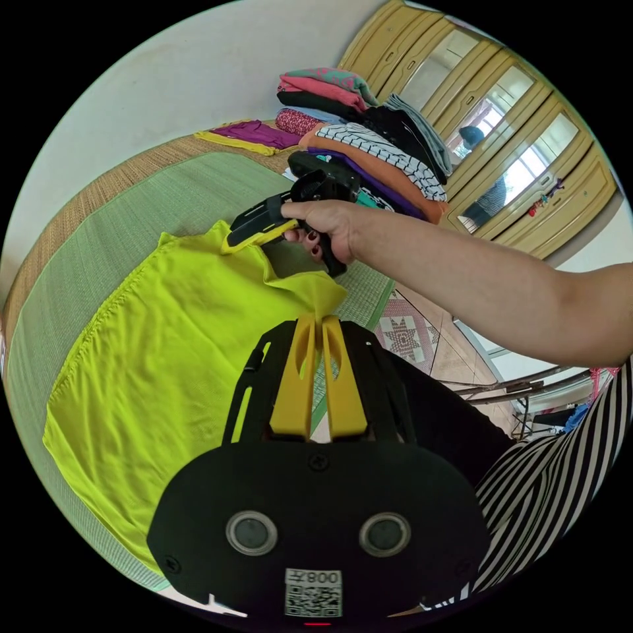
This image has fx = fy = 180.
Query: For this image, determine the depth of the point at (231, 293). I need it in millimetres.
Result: Around 284 mm.
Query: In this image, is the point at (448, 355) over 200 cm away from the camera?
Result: No.
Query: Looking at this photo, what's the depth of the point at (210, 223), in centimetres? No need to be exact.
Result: Around 35 cm.
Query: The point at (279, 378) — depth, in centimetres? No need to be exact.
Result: Around 8 cm.
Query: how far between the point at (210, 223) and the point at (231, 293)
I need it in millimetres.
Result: Around 220 mm.
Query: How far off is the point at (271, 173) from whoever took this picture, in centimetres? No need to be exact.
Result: Around 49 cm.
